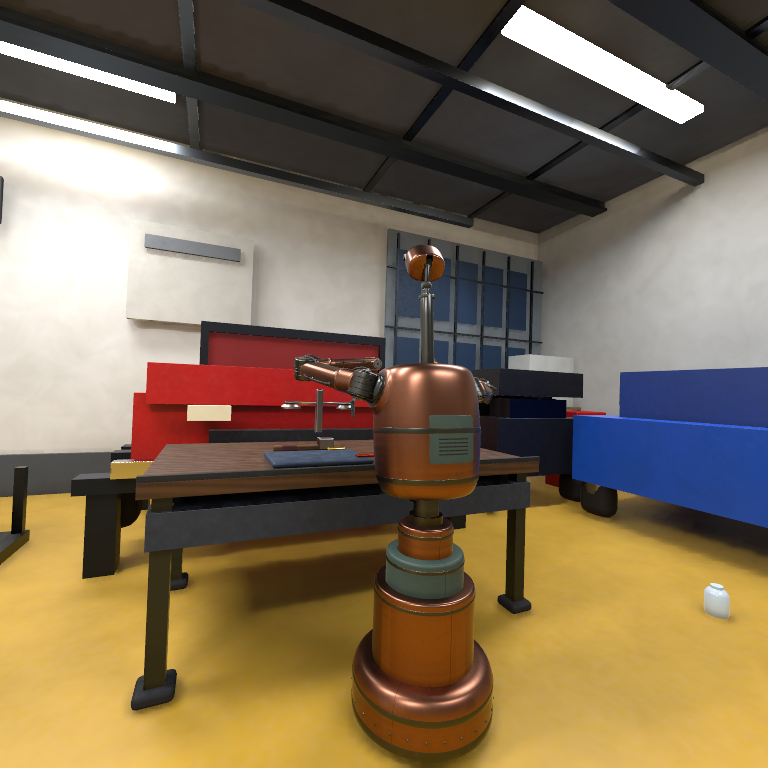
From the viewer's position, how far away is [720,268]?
14.421 feet

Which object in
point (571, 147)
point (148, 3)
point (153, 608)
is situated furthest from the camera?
point (571, 147)

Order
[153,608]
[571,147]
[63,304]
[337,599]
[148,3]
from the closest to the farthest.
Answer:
[153,608] → [337,599] → [148,3] → [63,304] → [571,147]

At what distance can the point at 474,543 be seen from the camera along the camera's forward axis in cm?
310.4

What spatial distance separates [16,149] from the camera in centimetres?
404.3

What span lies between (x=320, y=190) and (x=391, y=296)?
64.16 inches

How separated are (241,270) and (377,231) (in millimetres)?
2039

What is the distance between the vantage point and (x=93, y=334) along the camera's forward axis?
4296mm

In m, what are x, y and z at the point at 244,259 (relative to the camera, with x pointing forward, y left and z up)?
(4.801, 1.706, 1.523)

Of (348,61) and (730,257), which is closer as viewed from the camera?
(348,61)

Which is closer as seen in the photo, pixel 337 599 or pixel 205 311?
pixel 337 599

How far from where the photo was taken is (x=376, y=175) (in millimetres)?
5162

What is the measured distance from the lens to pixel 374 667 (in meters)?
1.39

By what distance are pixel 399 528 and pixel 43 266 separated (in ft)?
15.88

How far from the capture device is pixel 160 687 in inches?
57.38

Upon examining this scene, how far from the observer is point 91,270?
14.085 ft

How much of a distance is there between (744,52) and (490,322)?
372.2 centimetres

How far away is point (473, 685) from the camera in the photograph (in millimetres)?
1322

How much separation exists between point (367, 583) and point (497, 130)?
180.37 inches

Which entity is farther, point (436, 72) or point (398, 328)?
point (398, 328)

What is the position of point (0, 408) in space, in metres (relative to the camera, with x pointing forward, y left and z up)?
(3.978, 3.887, -0.248)

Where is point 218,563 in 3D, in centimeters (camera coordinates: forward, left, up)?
(261.0, 110.1, -119.4)

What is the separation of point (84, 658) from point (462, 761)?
1581mm
